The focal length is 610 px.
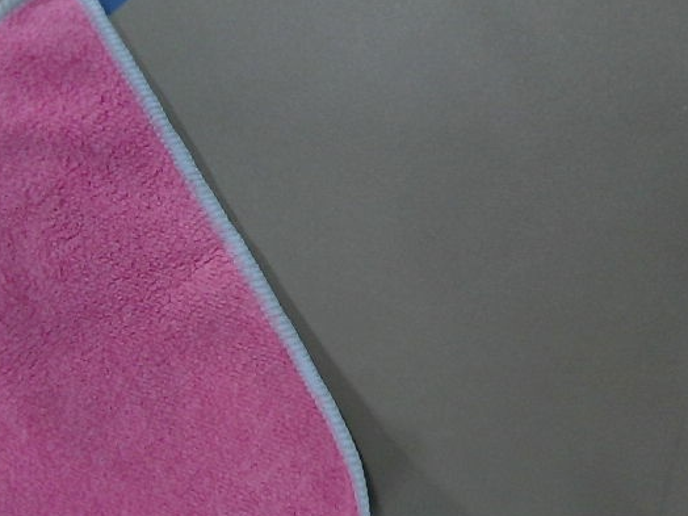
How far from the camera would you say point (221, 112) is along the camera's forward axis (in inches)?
8.47

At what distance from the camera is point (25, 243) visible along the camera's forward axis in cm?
23.6

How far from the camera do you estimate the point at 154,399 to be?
8.78 inches

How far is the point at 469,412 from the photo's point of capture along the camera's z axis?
0.20 meters

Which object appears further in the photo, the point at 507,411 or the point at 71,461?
the point at 71,461

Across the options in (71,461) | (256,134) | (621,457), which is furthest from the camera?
(71,461)

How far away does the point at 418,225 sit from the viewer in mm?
199

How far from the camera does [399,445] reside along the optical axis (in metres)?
0.20

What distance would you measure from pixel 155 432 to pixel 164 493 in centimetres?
2.3

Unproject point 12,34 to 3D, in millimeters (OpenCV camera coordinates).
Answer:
(-128, -86, 235)

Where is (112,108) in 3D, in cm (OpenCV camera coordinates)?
(-8.6, -5.5, 22.4)

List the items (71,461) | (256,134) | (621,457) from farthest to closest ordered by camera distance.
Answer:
(71,461)
(256,134)
(621,457)

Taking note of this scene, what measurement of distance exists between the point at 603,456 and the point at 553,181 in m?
0.09

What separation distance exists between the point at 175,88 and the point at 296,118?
0.156 ft

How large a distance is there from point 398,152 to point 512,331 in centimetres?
6.9

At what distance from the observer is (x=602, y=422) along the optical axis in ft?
0.61

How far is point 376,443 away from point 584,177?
10.9cm

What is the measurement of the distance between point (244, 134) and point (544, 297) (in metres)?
0.12

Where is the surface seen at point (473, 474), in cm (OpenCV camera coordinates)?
(4.2, 7.1, 19.7)

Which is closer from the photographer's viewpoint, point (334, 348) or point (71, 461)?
point (334, 348)

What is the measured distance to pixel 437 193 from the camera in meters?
0.20

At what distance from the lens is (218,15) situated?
214 mm

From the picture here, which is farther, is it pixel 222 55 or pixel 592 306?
pixel 222 55
